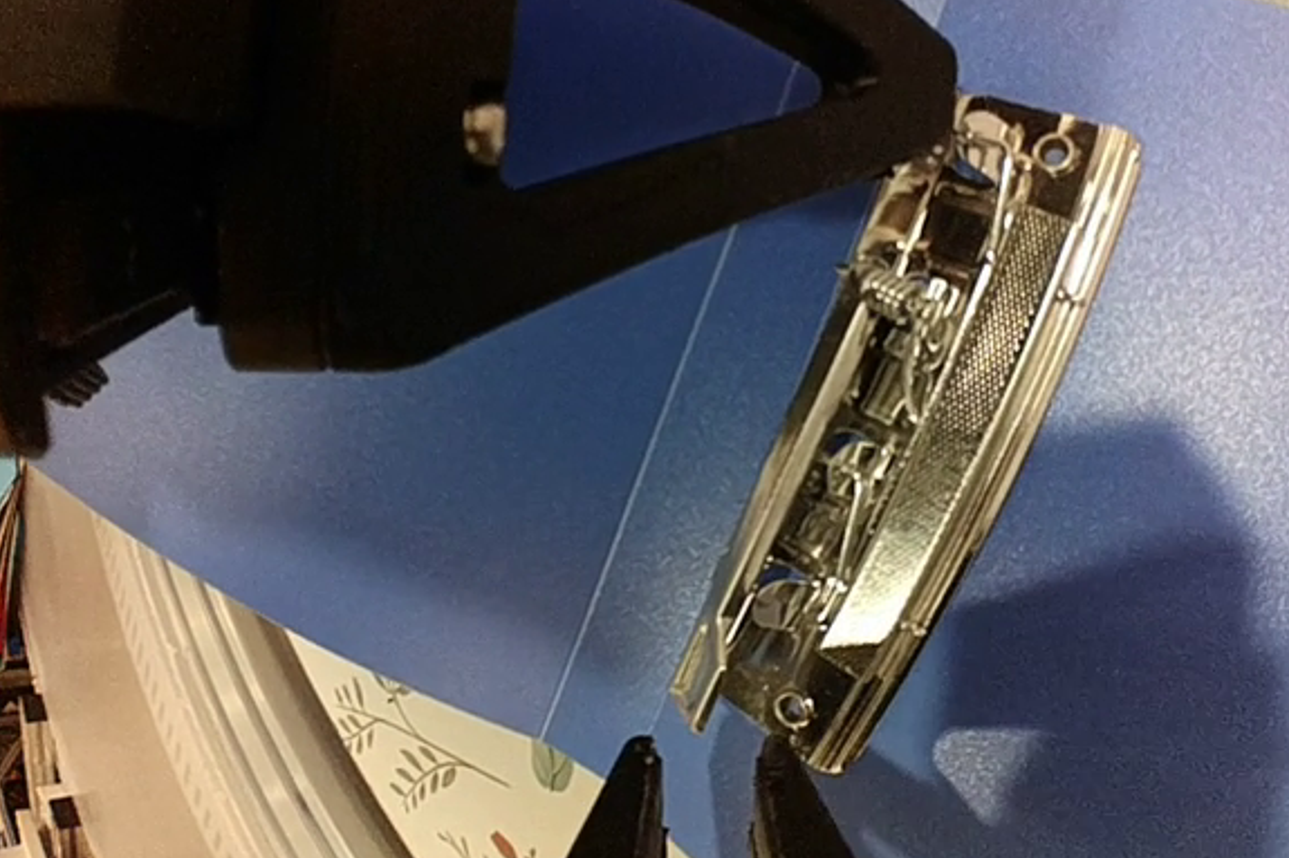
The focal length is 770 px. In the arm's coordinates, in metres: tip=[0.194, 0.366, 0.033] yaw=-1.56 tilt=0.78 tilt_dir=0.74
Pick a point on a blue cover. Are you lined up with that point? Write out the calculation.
Blue cover: pixel (1157, 695)
Spot straight below the gripper: (765, 730)
Error right in the image ≈ 0.056 m
Error up in the image ≈ 0.007 m
Image right, in the arm's axes = (cos(yaw), sin(yaw)) = (cos(-1.56), sin(-1.56)) = (0.011, -1.000)
Image up, in the arm's axes = (-sin(yaw), cos(yaw)) = (1.000, 0.011)
Move = error right × image right + error up × image up = 0.056 × (0.011, -1.000) + 0.007 × (1.000, 0.011) = (0.008, -0.056) m
Target = tip + move = (0.194, 0.366) + (0.008, -0.056) = (0.202, 0.310) m
Length of the move = √(0.008² + (-0.056)²) = 0.057 m
Lined up (within 0.02 m)? 0.057 ≥ 0.02, so no
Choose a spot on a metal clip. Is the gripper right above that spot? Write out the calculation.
Metal clip: pixel (974, 269)
Spot straight below the gripper: (765, 730)
Error right in the image ≈ 0.033 m
Error up in the image ≈ 0.066 m
Image right, in the arm's axes = (cos(yaw), sin(yaw)) = (cos(-1.56), sin(-1.56)) = (0.011, -1.000)
Image up, in the arm's axes = (-sin(yaw), cos(yaw)) = (1.000, 0.011)
Move = error right × image right + error up × image up = 0.033 × (0.011, -1.000) + 0.066 × (1.000, 0.011) = (0.066, -0.032) m
Target = tip + move = (0.194, 0.366) + (0.066, -0.032) = (0.260, 0.334) m
Length of the move = √(0.066² + (-0.032)²) = 0.073 m
Lined up (within 0.02 m)? 0.073 ≥ 0.02, so no
